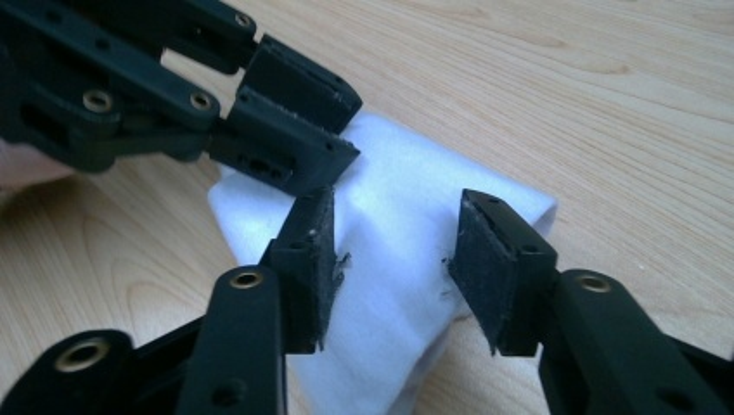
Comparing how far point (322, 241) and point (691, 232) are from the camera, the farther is point (691, 232).
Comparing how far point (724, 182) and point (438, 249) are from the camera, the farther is point (724, 182).
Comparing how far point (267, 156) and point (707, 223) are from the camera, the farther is point (707, 223).
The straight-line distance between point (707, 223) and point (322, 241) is 147 mm.
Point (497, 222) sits 75 mm from the camera.
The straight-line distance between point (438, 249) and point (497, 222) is 22 mm.
